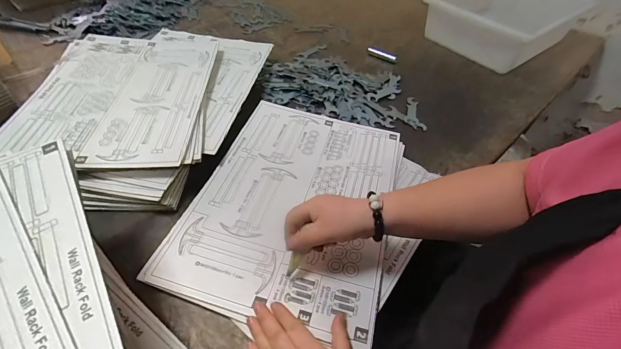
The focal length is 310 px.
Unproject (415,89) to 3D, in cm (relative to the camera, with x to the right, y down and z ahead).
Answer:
(24.5, -19.9, 72.9)

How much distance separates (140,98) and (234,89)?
6.49 inches

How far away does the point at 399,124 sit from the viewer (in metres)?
0.623

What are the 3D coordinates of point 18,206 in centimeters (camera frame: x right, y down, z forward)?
(-25.8, 2.9, 27.8)

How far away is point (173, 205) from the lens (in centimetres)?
45.1

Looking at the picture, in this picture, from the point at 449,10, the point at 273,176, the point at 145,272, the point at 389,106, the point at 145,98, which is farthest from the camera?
the point at 449,10

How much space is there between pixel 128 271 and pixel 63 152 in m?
0.167

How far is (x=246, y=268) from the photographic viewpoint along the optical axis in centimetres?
39.6

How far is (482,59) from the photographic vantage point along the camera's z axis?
81.7 cm

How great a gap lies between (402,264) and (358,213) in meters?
0.128

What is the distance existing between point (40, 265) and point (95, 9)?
86.8 centimetres

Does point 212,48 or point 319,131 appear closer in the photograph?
point 319,131

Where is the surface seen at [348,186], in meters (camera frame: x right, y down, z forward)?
(0.060, 0.019, 0.498)

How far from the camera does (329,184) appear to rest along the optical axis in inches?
19.61

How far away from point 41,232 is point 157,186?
0.184 meters

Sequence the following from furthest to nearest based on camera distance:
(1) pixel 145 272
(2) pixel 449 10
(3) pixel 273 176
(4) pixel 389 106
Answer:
(2) pixel 449 10 → (4) pixel 389 106 → (3) pixel 273 176 → (1) pixel 145 272

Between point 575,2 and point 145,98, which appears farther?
point 575,2

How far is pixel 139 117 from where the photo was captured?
0.518m

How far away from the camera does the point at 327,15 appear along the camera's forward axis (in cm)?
104.6

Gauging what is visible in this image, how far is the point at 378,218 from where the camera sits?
339 mm

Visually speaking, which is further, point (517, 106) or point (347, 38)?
point (347, 38)

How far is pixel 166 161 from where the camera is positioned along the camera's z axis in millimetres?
447

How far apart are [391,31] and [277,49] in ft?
1.225
